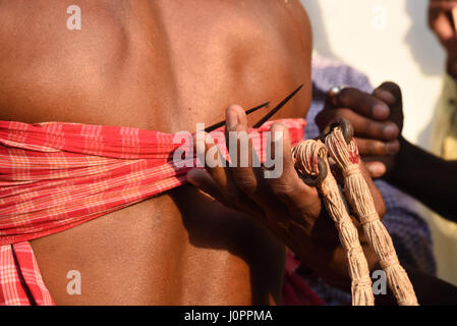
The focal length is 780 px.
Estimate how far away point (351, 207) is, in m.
0.660
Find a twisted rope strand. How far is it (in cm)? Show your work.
Pixel: (368, 217)
Edge pixels: (332, 131), (409, 305)
Apparent span = sqrt((409 - 332)^2 + (305 - 131)^2) = 190 px
Physical span: about 15.7 cm
Distance from the camera = focal length * physical span / apparent span = 780 * 15.7 / 190 = 64.5 cm
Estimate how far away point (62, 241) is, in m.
0.675
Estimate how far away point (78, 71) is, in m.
0.671
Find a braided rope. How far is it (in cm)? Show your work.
Pixel: (339, 218)
Edge pixels: (306, 141), (372, 304)
Apparent span = sqrt((372 - 306)^2 + (304 - 141)^2) = 176 px
Physical span: about 14.3 cm
Distance from the camera = focal length * physical span / apparent span = 780 * 14.3 / 176 = 63.4 cm
